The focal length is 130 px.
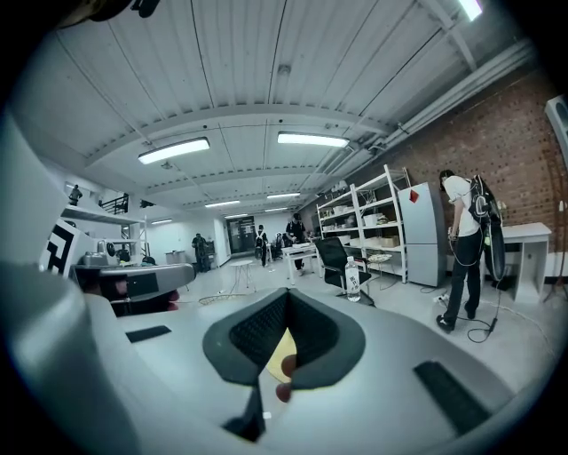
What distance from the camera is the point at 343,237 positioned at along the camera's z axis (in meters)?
3.444

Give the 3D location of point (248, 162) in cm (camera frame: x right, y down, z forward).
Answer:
(-91.6, -142.7, 291.7)

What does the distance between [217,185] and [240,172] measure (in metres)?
1.059

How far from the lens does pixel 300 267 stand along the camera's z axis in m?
3.655

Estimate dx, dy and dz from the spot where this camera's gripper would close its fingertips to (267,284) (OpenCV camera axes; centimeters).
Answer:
(-48.9, 147.1, 296.2)

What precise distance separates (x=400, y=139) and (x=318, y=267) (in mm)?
3646

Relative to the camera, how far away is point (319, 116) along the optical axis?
158.0 centimetres

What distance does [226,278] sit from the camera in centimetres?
384.2

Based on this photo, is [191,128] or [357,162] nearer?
[191,128]

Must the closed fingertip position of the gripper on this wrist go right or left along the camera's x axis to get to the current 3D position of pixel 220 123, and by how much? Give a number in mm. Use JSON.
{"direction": "left", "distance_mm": 1003}

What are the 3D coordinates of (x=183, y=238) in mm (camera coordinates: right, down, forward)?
(-4649, 709, 5014)

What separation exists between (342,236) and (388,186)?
1.720 metres

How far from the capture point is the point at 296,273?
142.00 inches

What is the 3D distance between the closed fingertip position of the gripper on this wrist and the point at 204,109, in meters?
2.210

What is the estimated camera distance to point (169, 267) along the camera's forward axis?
102 mm

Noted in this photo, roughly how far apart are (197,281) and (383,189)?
5888mm

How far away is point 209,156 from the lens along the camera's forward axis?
2361 mm

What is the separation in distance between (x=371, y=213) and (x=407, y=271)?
1.641 meters

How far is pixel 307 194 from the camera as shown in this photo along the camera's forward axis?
17.272ft

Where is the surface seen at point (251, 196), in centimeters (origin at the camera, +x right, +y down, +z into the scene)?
(-141.1, -100.9, 503.6)

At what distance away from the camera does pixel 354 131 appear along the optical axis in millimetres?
2161

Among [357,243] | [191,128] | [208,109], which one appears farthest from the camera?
[357,243]

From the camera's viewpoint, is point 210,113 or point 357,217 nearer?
point 210,113

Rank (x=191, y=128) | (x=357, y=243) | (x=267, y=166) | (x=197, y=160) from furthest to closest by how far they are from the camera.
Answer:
(x=267, y=166)
(x=357, y=243)
(x=197, y=160)
(x=191, y=128)

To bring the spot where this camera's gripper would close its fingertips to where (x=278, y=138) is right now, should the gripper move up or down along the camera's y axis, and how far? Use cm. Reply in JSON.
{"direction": "up", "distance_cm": 127.5}

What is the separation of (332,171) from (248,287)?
3672 millimetres

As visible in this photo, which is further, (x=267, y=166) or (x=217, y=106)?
(x=267, y=166)
